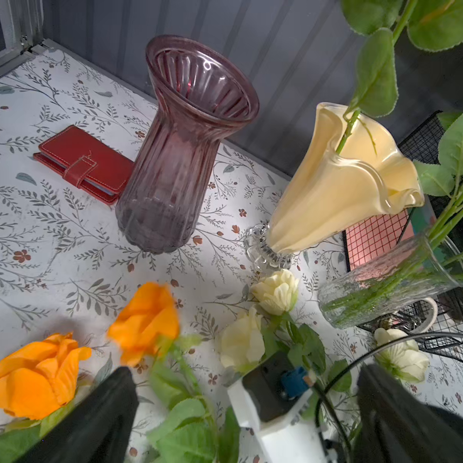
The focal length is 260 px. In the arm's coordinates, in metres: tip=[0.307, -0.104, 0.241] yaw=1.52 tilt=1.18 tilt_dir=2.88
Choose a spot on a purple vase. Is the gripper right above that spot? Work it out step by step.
Purple vase: pixel (207, 98)
Where the gripper would land: (140, 420)
Error right in the picture: about -0.022 m, after correcting for the viewing angle (in raw pixels, the point is right of the landing spot)
Error up in the picture: about 0.232 m
Picture right, in the arm's axes = (cos(yaw), sin(yaw)) = (cos(1.52), sin(1.52)) = (0.051, 0.999)
Picture up, in the arm's axes = (-sin(yaw), cos(yaw)) = (-0.999, 0.051)
Move = error right * picture right + error up * picture up = -0.022 * (0.051, 0.999) + 0.232 * (-0.999, 0.051) = (-0.233, -0.010) m
New position = tip + move = (0.307, -0.104) + (-0.233, -0.010) = (0.074, -0.114) m
Distance to move = sqrt((-0.233)^2 + (-0.010)^2) = 0.233 m
Lined up (within 0.02 m)? 0.233 >= 0.02, so no
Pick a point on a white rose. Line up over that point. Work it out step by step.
White rose: pixel (277, 293)
Where the gripper would land: (140, 420)
Error right in the picture: about 0.137 m
Error up in the picture: about 0.133 m
Picture right, in the arm's axes = (cos(yaw), sin(yaw)) = (cos(1.52), sin(1.52)) = (0.051, 0.999)
Picture up, in the arm's axes = (-sin(yaw), cos(yaw)) = (-0.999, 0.051)
Move = error right * picture right + error up * picture up = 0.137 * (0.051, 0.999) + 0.133 * (-0.999, 0.051) = (-0.126, 0.144) m
New position = tip + move = (0.307, -0.104) + (-0.126, 0.144) = (0.181, 0.040) m
Distance to move = sqrt((-0.126)^2 + 0.144^2) = 0.191 m
Already lined up (within 0.02 m)? 0.191 >= 0.02, so no
